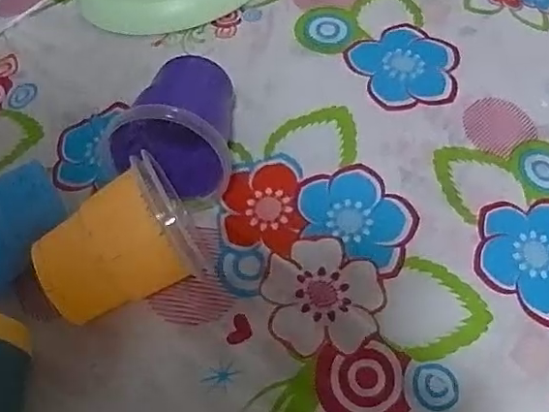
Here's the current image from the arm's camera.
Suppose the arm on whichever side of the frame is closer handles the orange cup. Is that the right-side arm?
No.
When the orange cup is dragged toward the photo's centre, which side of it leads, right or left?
Right.
